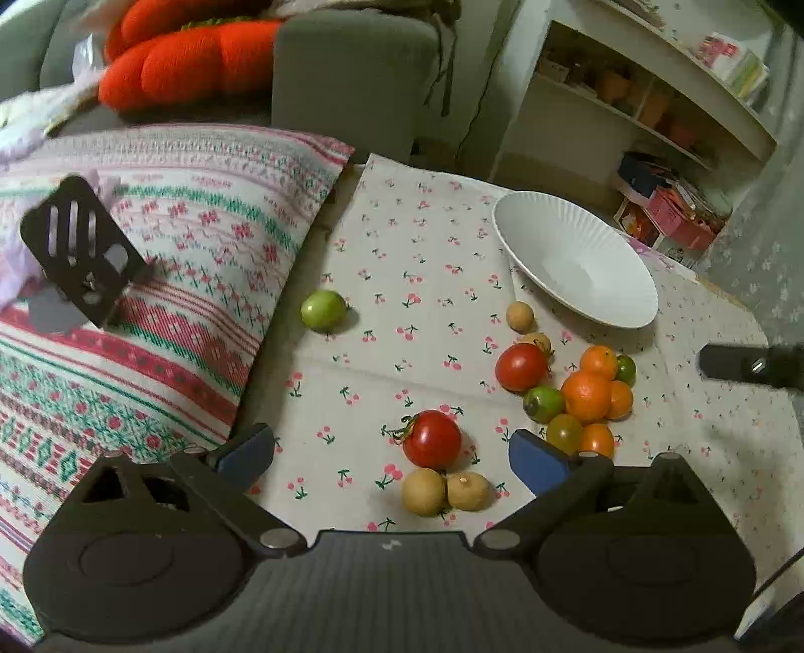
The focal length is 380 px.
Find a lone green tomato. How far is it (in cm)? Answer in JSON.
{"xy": [324, 310], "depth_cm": 27.9}
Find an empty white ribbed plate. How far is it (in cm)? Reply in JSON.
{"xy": [578, 261], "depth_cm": 40.8}
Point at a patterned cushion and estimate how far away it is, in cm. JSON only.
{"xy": [126, 312], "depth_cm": 17.8}
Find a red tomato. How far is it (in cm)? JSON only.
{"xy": [521, 367], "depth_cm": 26.6}
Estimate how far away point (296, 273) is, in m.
0.32
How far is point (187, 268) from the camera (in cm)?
21.3
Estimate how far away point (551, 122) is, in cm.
112.2
